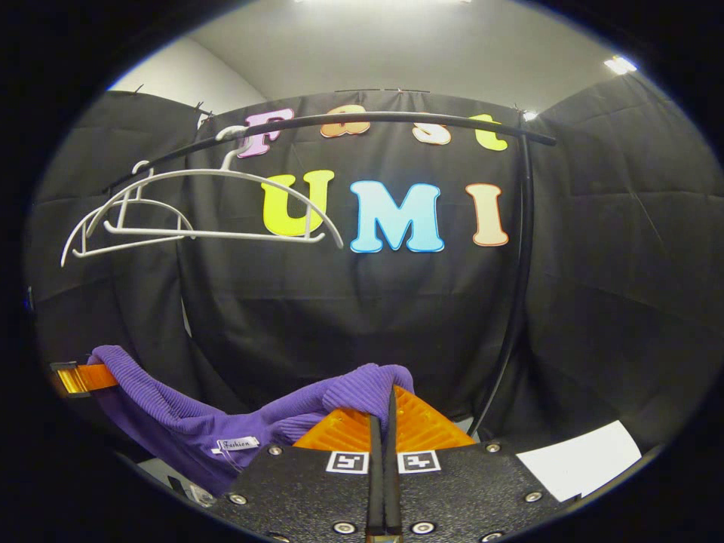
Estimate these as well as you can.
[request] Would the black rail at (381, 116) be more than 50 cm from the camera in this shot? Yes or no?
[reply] No.
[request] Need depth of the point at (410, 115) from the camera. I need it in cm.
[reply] Roughly 24.4 cm.
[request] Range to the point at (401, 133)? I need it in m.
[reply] Maybe 0.880 m.
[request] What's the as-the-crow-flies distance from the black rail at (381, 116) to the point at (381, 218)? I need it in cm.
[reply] I'd say 62.5 cm.
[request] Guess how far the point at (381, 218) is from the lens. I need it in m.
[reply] It's roughly 0.872 m from the lens.
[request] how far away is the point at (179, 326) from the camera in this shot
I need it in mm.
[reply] 846 mm.
